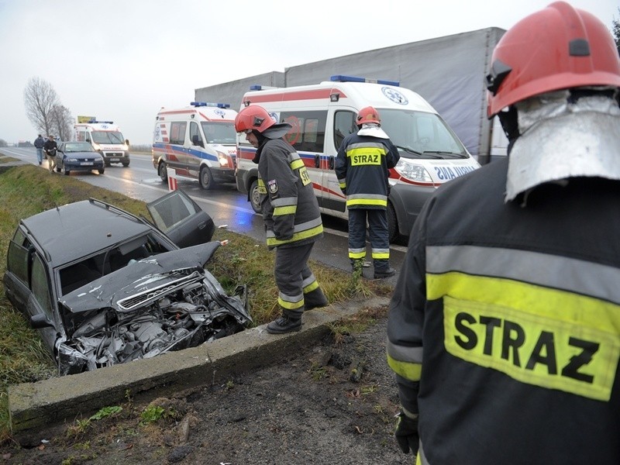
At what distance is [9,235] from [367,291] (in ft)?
22.8

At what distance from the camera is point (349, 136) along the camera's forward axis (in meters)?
5.46

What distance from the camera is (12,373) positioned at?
12.4 feet

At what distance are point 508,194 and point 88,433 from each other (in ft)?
9.19

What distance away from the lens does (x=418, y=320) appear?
134cm

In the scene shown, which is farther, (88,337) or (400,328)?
(88,337)

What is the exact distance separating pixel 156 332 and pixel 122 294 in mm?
412

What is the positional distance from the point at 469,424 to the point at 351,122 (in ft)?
21.1

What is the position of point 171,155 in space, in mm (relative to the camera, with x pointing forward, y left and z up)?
(15078, 4475, 2495)

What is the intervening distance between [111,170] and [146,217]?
14864 mm

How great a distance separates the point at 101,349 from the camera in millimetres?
3518

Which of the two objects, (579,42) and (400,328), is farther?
(400,328)

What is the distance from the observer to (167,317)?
394 centimetres

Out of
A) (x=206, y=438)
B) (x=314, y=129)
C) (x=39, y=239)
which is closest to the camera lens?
(x=206, y=438)

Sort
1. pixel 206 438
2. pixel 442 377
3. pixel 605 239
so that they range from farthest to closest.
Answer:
1. pixel 206 438
2. pixel 442 377
3. pixel 605 239

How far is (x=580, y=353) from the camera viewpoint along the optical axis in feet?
3.22

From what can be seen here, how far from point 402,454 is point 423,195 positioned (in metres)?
4.38

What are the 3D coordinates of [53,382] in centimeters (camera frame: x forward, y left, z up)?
(306, 168, -99)

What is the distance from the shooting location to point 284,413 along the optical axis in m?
2.89

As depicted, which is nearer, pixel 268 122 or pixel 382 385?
pixel 382 385

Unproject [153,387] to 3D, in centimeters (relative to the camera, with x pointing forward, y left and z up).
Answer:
(311, 104, -103)

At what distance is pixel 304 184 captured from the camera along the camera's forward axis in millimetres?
3871

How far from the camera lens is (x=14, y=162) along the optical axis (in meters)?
23.1
